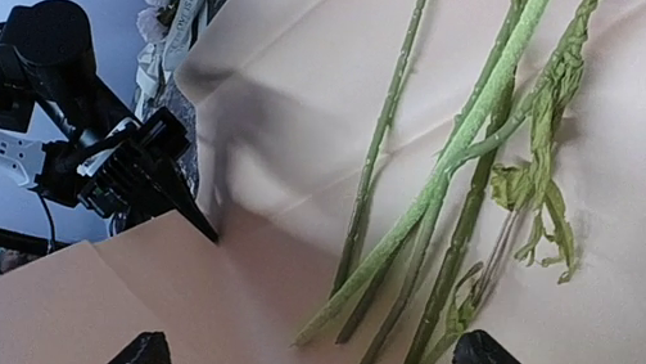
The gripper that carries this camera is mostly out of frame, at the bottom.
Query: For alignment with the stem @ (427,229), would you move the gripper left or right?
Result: right
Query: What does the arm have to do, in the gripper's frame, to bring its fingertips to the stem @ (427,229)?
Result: 5.1 centimetres to the right, then 3.3 centimetres down, then 9.1 centimetres forward
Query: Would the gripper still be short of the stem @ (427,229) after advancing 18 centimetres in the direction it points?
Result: no
